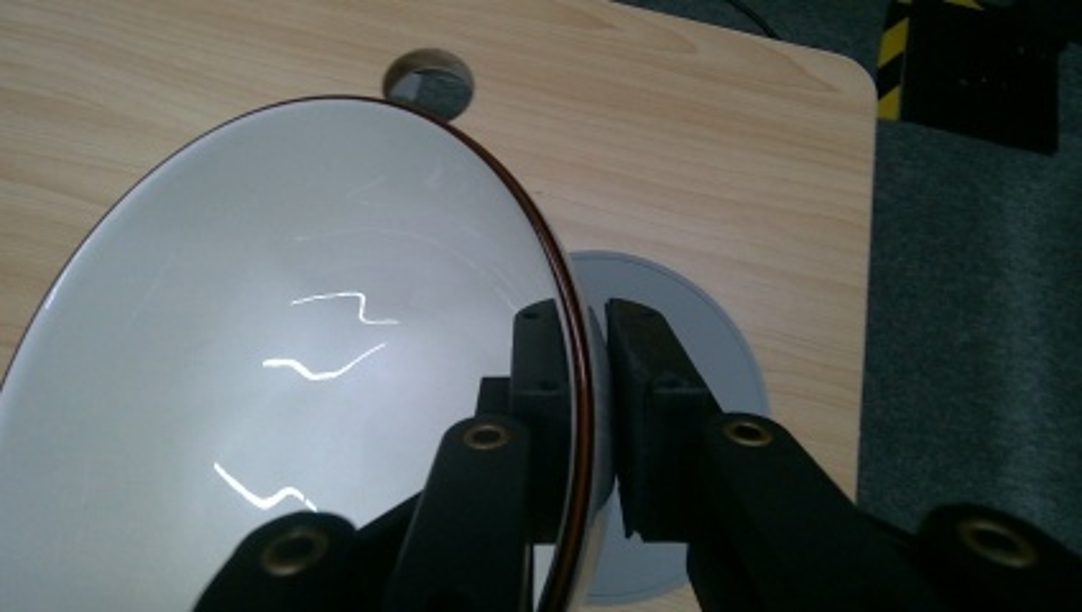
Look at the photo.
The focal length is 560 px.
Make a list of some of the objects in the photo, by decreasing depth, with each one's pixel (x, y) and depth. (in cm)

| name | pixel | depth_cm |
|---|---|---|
| black box with yellow stripes | [965, 67] | 112.0 |
| gray round mat | [629, 569] | 23.7 |

